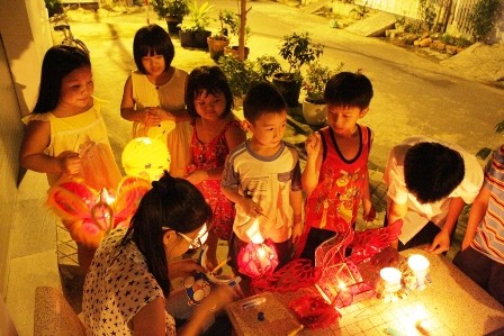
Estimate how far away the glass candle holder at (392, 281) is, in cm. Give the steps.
Opposite edges: (390, 267), (390, 292)
Real span ≈ 14.3 cm
Span in pixels = 292 − 267 = 25 px
Focal length ≈ 420 px
Depth = focal length × real span / span in pixels = 420 × 14.3 / 25 = 240.2 cm
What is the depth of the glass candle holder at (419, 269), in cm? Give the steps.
Opposite edges: (411, 254), (424, 287)
Real span ≈ 20.5 cm
Span in pixels = √((424 − 411)² + (287 − 254)²) = 35 px
Depth = focal length × real span / span in pixels = 420 × 20.5 / 35 = 246.0 cm
